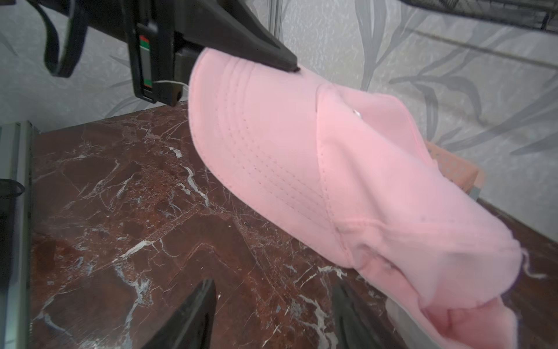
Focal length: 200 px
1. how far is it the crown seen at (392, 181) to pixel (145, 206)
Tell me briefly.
Around 0.370 m.
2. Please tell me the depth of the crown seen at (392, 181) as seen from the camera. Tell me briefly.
Close to 0.098 m.
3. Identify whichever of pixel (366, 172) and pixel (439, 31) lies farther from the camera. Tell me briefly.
It's pixel (439, 31).
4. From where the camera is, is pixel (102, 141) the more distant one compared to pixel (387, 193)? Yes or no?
yes
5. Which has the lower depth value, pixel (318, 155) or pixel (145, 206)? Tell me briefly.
Pixel (318, 155) sits closer.
